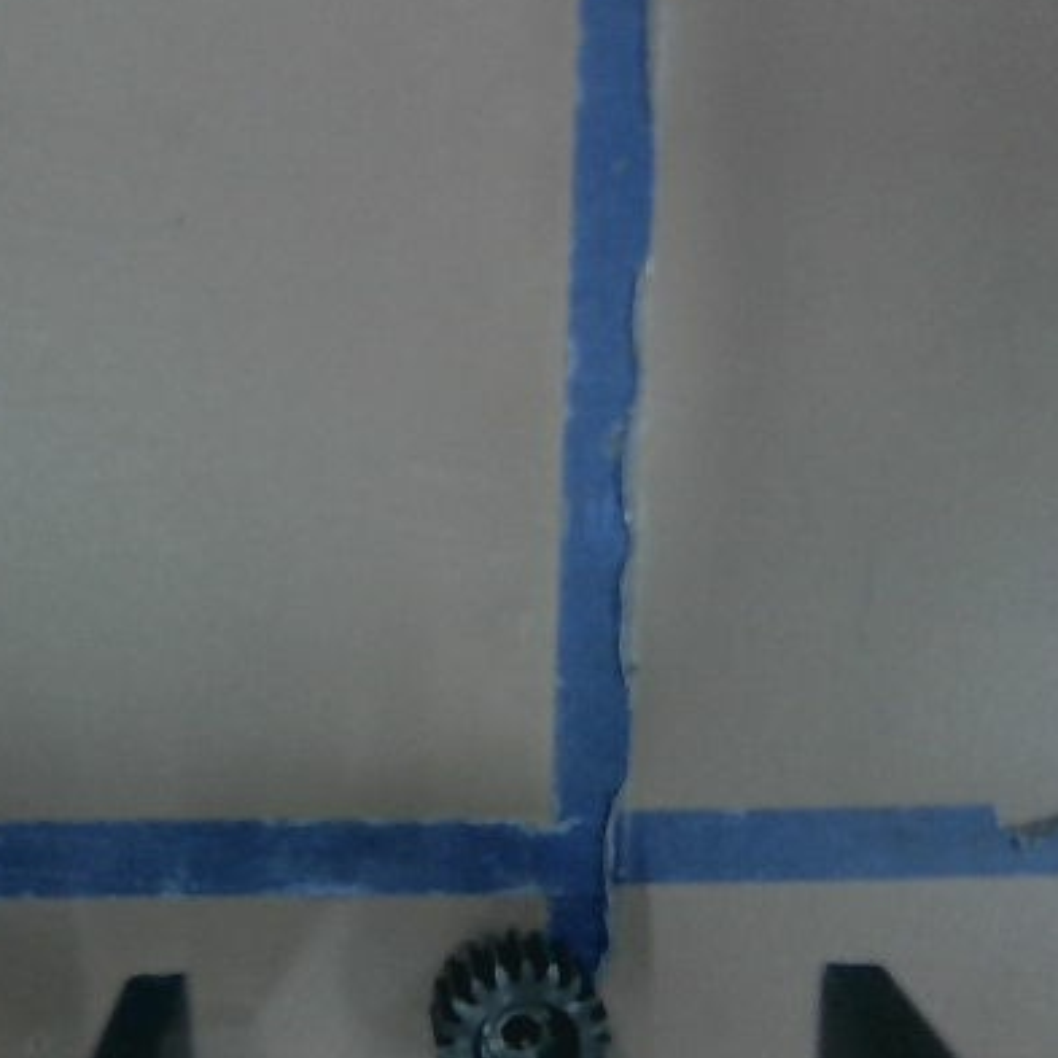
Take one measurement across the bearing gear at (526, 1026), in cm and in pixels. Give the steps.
Real size ≈ 2.2 cm
Endpoints: (437, 1048), (604, 1007)
Apparent size = sqrt((604 - 437)^2 + (1048 - 1007)^2) = 172 px
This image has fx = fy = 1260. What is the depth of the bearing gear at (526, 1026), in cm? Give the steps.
Distance from the camera = focal length * real size / apparent size = 1260 * 2.2 / 172 = 16.1 cm
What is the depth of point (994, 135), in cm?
14.5
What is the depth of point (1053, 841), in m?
0.167
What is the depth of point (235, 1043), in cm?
16.5
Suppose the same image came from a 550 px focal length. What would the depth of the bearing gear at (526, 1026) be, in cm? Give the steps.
Distance from the camera = focal length * real size / apparent size = 550 * 2.2 / 172 = 7.0 cm
